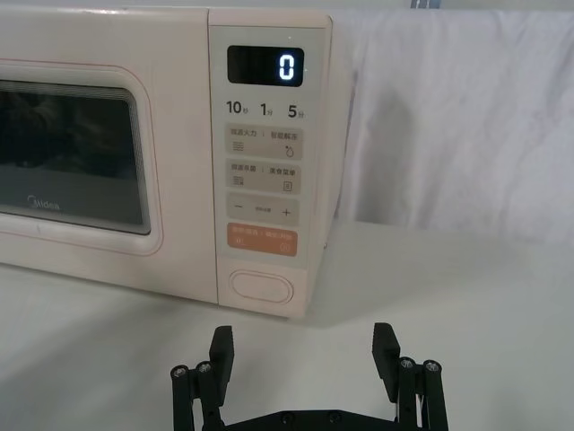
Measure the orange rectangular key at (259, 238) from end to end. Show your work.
Actual size ≈ 5.9 cm
Edges: (227, 233), (297, 244)
Apparent size = sqrt((297 - 227)^2 + (244 - 233)^2) = 71 px
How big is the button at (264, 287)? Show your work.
Actual size ≈ 5.5 cm
Edges: (230, 282), (292, 291)
Apparent size = sqrt((292 - 230)^2 + (291 - 282)^2) = 63 px
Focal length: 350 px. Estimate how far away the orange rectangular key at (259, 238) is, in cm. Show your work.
Distance from the camera = focal length * actual size / apparent size = 350 * 5.9 / 71 = 29.1 cm
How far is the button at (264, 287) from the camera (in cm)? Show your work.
Distance from the camera = focal length * actual size / apparent size = 350 * 5.5 / 63 = 30.6 cm
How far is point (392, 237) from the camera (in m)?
0.496
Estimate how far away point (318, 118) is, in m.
0.243
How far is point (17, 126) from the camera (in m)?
0.300
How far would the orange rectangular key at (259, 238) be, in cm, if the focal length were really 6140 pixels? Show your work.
Distance from the camera = focal length * actual size / apparent size = 6140 * 5.9 / 71 = 510.2 cm
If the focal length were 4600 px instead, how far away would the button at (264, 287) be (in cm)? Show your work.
Distance from the camera = focal length * actual size / apparent size = 4600 * 5.5 / 63 = 401.6 cm
